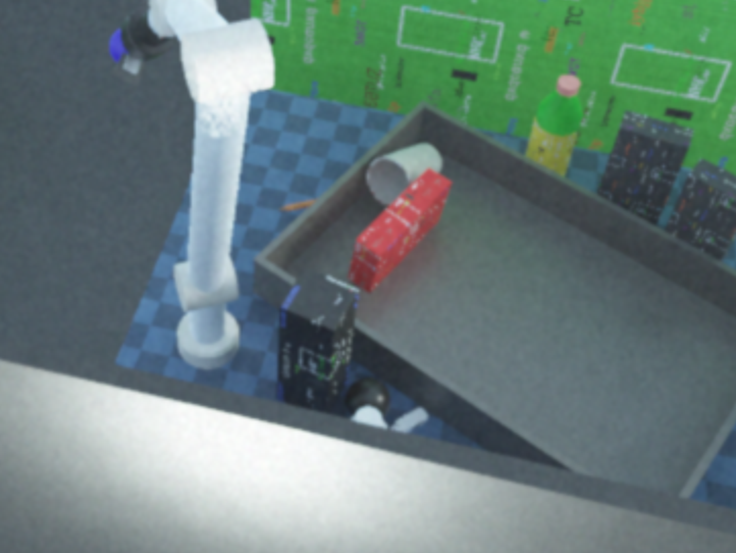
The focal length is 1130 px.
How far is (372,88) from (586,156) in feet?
1.35

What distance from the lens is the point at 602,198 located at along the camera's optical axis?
63.48 inches

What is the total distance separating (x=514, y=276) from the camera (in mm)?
1607

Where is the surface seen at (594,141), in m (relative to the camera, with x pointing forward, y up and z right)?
(1.972, 0.233, 0.389)

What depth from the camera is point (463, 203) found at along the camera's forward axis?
5.524 feet

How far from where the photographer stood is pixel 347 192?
1.62m

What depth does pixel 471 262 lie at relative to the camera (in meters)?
1.62

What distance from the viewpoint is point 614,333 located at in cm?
156.2

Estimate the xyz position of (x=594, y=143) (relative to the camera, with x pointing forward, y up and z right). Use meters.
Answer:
(1.976, 0.230, 0.389)

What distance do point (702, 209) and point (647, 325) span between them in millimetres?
173

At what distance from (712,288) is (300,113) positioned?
2.175 feet

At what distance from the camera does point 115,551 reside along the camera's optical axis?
1103mm

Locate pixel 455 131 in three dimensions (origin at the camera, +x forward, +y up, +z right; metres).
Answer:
(1.693, 0.217, 0.131)

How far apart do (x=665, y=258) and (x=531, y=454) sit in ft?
1.28

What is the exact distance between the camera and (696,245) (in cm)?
157.8

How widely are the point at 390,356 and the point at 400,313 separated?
4.98 inches

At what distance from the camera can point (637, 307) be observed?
1592 millimetres
